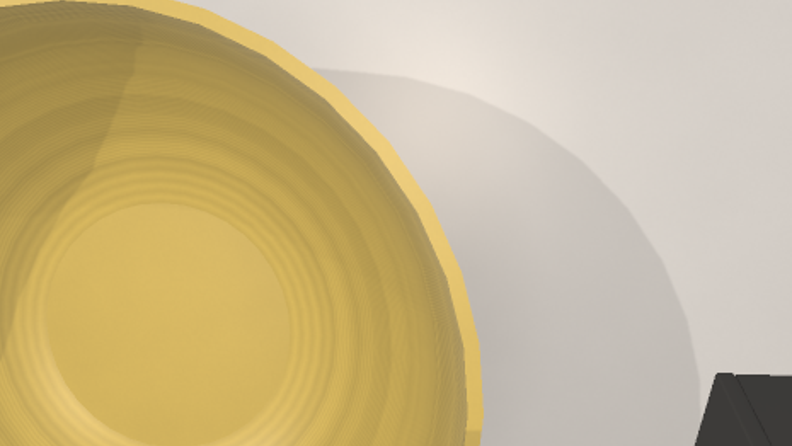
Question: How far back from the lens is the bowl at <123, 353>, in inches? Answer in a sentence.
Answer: The distance from the camera to the bowl comes out to 11.1 inches.

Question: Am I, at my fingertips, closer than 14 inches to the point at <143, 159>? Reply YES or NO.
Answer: YES.

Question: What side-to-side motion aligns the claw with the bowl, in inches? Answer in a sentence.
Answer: Laterally, the bowl lies away from the gripper tips by 1.9 inches left.

